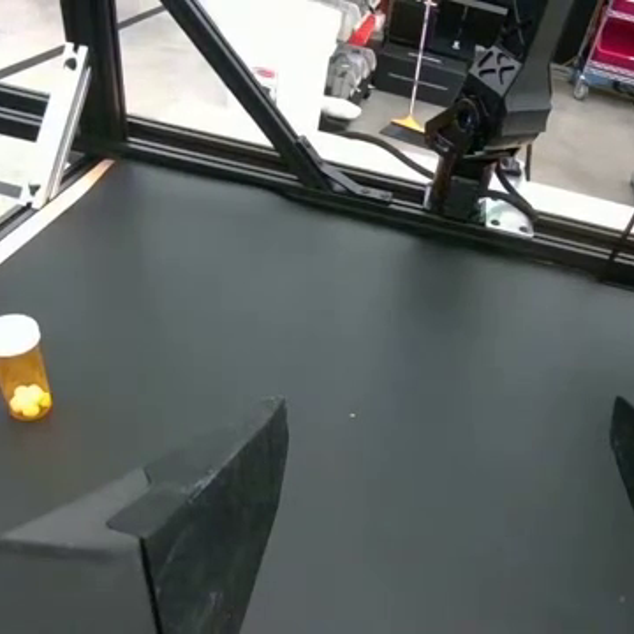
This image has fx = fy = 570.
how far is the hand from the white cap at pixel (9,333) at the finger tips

About 288 millimeters.

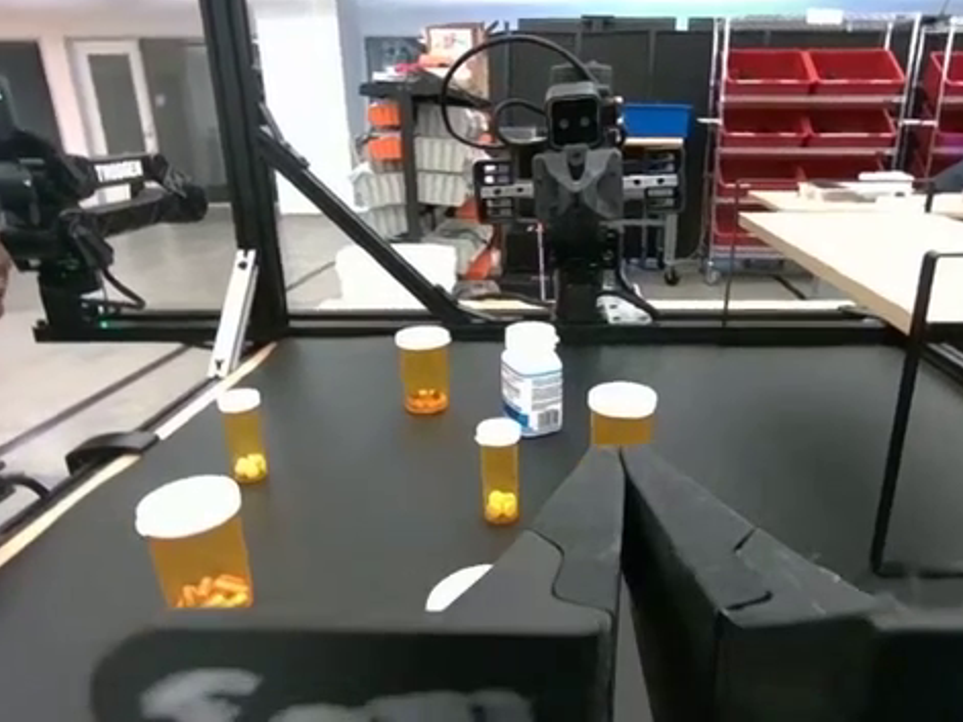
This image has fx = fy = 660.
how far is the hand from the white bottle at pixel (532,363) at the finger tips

About 405 millimeters.

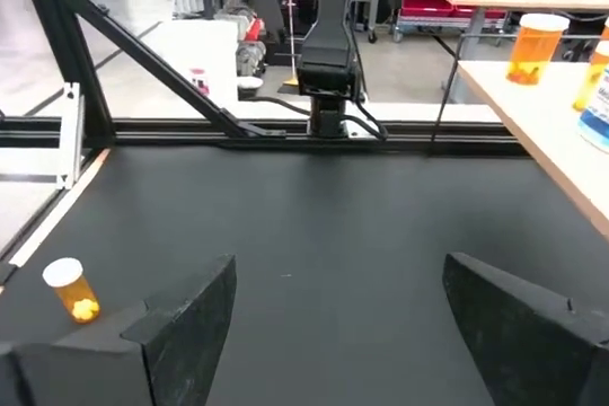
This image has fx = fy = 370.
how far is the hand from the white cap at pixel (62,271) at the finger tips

About 294 millimeters.

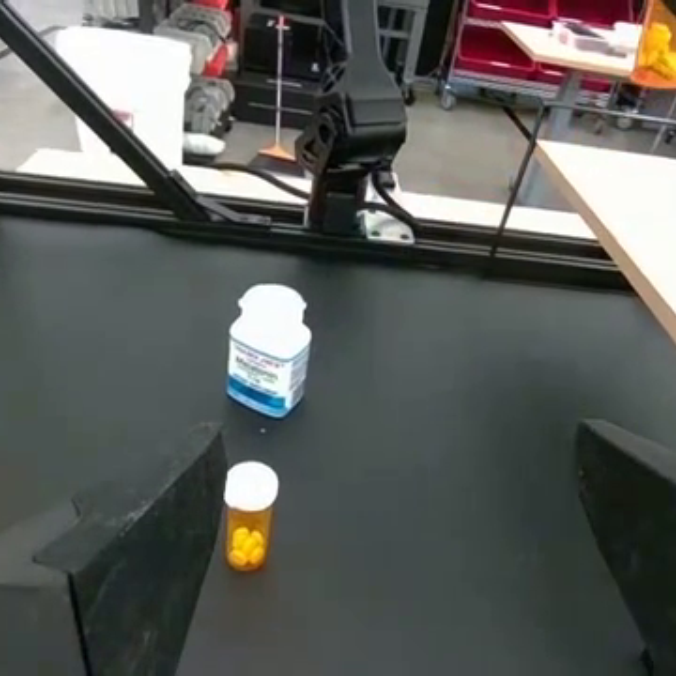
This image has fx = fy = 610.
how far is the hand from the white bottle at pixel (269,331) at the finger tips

About 288 millimeters.

